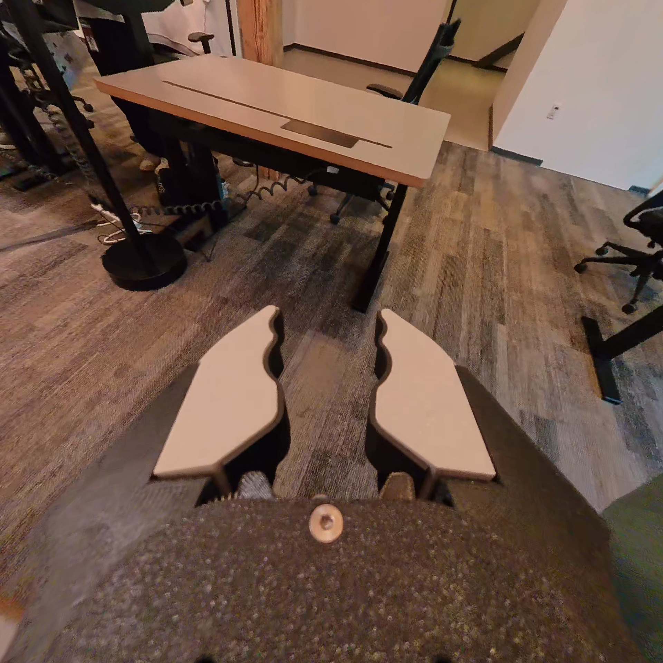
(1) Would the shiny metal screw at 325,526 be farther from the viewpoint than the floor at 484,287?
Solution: nope
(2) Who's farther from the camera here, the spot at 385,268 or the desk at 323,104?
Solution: the spot at 385,268
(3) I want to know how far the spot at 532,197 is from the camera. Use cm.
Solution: 264.2 cm
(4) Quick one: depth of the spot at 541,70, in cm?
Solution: 261.7 cm
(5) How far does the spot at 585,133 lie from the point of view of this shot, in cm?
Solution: 280.9 cm
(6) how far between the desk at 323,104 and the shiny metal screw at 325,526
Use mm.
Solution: 1452 mm
